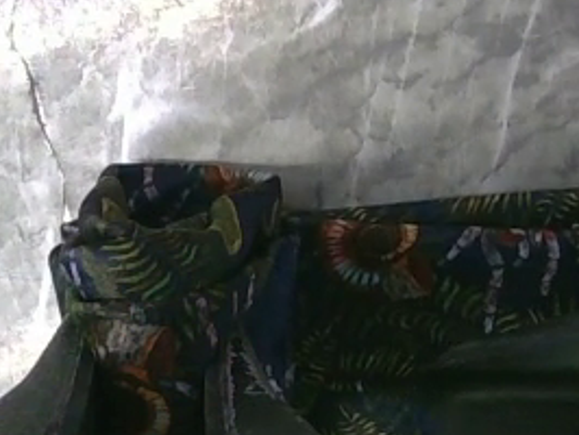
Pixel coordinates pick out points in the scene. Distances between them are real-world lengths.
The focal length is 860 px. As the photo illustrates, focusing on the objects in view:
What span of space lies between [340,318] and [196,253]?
0.161ft

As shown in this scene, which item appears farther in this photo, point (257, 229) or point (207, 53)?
point (207, 53)

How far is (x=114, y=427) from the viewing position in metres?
0.09

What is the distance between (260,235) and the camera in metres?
0.14

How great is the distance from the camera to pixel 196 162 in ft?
0.55

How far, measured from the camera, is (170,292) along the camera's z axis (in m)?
0.12

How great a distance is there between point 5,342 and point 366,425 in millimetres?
80

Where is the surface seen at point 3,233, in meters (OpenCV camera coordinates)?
(-0.061, 0.004, 0.177)

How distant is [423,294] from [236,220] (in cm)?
4.2

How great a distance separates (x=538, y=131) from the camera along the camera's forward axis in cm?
15.9

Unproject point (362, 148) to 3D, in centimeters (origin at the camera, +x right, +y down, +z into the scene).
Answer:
(1.3, -1.3, 16.4)

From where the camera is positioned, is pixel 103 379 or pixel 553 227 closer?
pixel 103 379

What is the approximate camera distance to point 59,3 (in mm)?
164

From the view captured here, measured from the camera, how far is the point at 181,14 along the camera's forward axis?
0.531ft

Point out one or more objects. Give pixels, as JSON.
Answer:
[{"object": "small coil", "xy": [164, 218]}]

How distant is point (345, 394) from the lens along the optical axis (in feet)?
0.55
